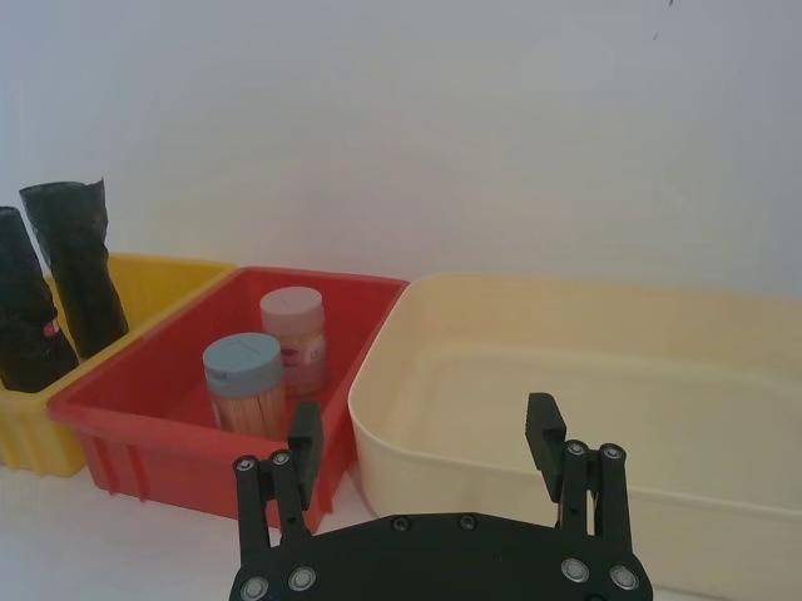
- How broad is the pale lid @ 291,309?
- approx. 4.6 centimetres
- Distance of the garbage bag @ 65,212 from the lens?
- approx. 40.2 centimetres
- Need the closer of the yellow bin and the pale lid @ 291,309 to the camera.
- the pale lid
